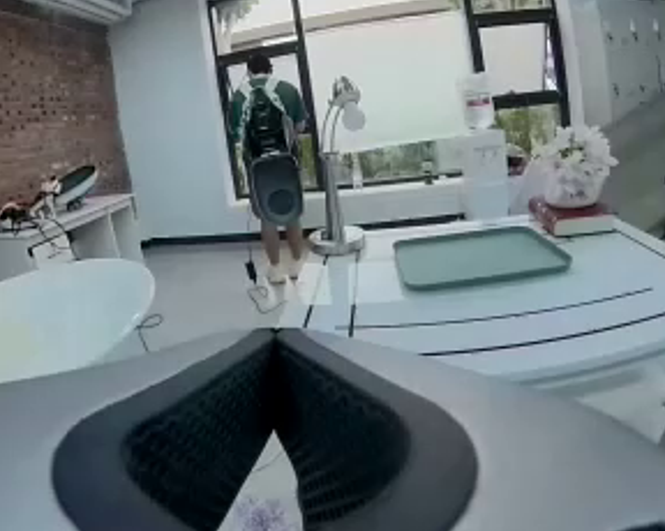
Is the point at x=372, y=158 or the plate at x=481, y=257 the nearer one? The plate at x=481, y=257.
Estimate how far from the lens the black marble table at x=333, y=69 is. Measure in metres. There isn't a black marble table in this view.
